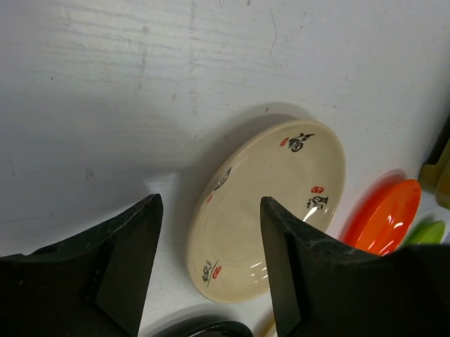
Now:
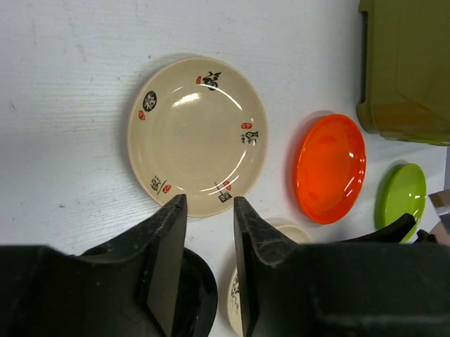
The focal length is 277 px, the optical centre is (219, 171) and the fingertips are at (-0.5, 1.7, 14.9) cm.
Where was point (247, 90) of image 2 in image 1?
[335, 152]
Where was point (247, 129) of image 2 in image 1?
[317, 193]
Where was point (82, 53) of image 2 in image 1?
[194, 101]
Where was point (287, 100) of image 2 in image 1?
[372, 159]
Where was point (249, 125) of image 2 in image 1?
[320, 189]
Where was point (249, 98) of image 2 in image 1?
[332, 160]
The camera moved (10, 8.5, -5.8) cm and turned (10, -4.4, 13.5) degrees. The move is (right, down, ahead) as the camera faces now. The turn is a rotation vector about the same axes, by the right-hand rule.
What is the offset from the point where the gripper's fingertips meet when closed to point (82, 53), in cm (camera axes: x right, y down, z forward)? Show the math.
Same point in image 1: (194, 101)
Lens distortion: small
With the camera's turn undone = (194, 101) rotated by (-10, 4.4, -13.5) degrees = (206, 156)
Disparity in x = 206 − 82 = 124 px
Pixels from centre = 206 − 219 = -13 px
Depth = (focal length × move right − pixels from centre × move ahead) / disparity = (277 × 10 − (-13) × (-5.8)) / 124 = (2770 − 75.4) / 124 = 2694.6 / 124 = 21.7 cm
Right of the camera ≈ -10.9 cm
Down from the camera ≈ -9.4 cm
Offset = (right, down, depth) − fingertips = (-10.9, -9.4, 21.7) − (-0.5, 1.7, 14.9) = (-10.4, -11.1, 6.8) cm
Is that point where the fingertips would close? no
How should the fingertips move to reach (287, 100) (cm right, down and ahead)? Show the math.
Same point in image 1: (372, 159)
Lens distortion: small
With the camera's turn undone = (372, 159) rotated by (-10, 4.4, -13.5) degrees = (399, 168)
Disparity in x = 399 − 287 = 112 px
Pixels from centre = 399 − 219 = 180 px
Depth = (focal length × move right − pixels from centre × move ahead) / disparity = (277 × 10 − 180 × (-5.8)) / 112 = (2770 − (-1044)) / 112 = 3814 / 112 = 34.1 cm
Right of the camera = (x − centre x) × depth / focal length = (287 − 219) × 34.1 / 277 = 8.4 cm
Down from the camera = (y − centre y) × depth / focal length = (100 − 171) × 34.1 / 277 = -8.7 cm
Offset = (right, down, depth) − fingertips = (8.4, -8.7, 34.1) − (-0.5, 1.7, 14.9) = (8.9, -10.4, 19.2) cm
Is that point where the fingertips would close? no
